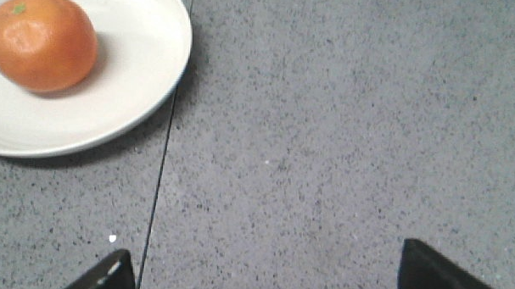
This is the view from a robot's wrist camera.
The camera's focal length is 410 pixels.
Swinging the camera left or right: which one points it more away from the plate located at (139, 18)?
(a) right (b) left
Answer: a
Placing a thin print of this photo face down on a lightbox and looking down through the paper, which side would the plate located at (139, 18) appear on: left or right?
(a) right (b) left
Answer: a
